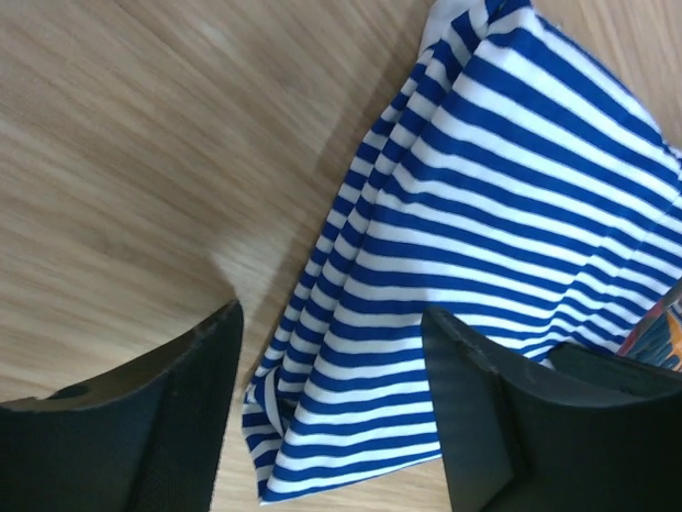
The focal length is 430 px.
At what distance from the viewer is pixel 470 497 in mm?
97

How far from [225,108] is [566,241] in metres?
0.135

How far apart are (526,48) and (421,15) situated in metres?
0.033

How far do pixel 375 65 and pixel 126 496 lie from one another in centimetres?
12.1

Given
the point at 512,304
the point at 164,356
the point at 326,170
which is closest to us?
the point at 164,356

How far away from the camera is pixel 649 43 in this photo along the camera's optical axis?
17.0 cm

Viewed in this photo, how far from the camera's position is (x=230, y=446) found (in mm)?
186

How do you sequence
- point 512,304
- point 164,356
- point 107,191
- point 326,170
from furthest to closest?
point 512,304 > point 326,170 > point 107,191 > point 164,356

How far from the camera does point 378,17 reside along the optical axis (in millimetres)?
122

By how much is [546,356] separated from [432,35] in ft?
0.603

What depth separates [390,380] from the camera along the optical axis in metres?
0.155

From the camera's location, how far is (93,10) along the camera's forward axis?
9.6 cm

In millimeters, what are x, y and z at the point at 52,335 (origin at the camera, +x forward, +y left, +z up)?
(129, 87, -24)

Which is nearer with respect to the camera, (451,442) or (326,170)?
(451,442)

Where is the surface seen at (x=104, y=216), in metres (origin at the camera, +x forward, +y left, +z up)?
(0.118, 0.065, 0.011)

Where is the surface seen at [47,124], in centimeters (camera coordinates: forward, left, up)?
(10.3, 7.0, 3.1)

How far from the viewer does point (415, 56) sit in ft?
0.434

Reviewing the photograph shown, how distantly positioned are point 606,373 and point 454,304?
0.125 meters

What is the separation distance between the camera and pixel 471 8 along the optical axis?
117 millimetres

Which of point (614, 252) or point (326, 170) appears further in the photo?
point (614, 252)

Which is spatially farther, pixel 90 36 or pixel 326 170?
pixel 326 170

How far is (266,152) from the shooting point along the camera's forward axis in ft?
0.420

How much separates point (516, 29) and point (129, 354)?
0.151 metres
